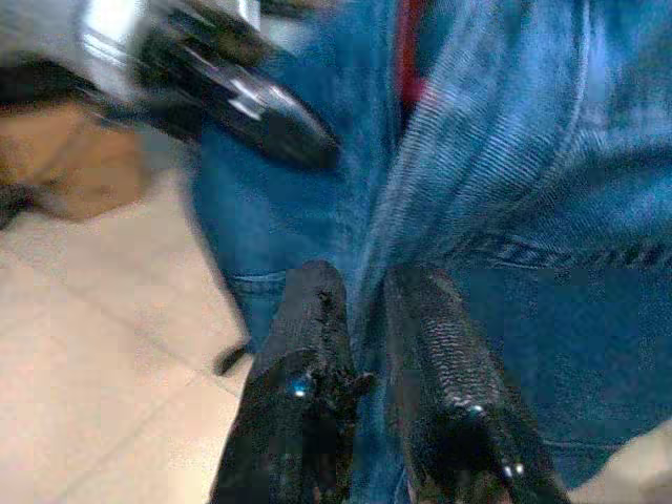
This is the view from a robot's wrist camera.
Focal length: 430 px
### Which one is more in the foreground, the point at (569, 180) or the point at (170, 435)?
the point at (569, 180)

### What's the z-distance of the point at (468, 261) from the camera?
about 121 millimeters

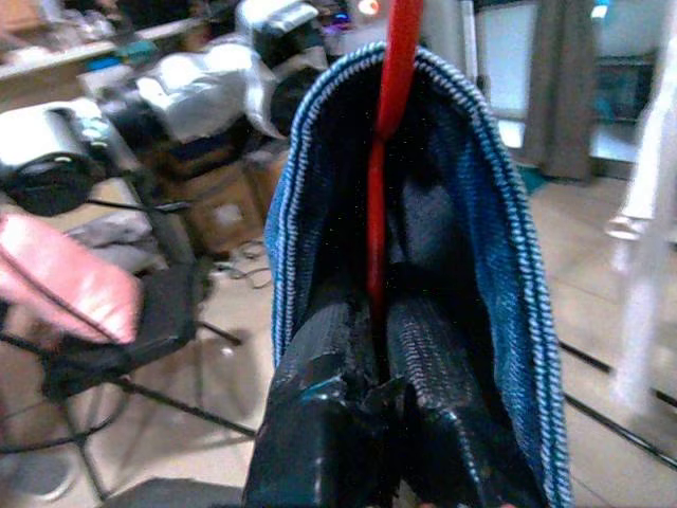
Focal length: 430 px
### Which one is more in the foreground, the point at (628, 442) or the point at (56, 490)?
the point at (628, 442)

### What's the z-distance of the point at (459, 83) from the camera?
about 72 millimeters

